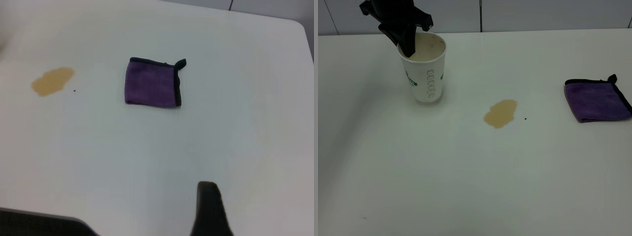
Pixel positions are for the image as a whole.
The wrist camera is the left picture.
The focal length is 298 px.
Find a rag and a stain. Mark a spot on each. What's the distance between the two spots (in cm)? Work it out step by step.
Rag: at (152, 82), depth ≈ 60.8 cm
Stain: at (52, 80), depth ≈ 60.5 cm
Difference across the image ≈ 20.1 cm
Depth difference = 60.8 - 60.5 = 0.3 cm
Total distance = √(difference across the image² + depth difference²) = √(20.1² + 0.3²) = 20.1 cm
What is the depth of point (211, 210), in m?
0.10
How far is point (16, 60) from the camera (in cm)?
62.8
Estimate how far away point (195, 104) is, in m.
0.60
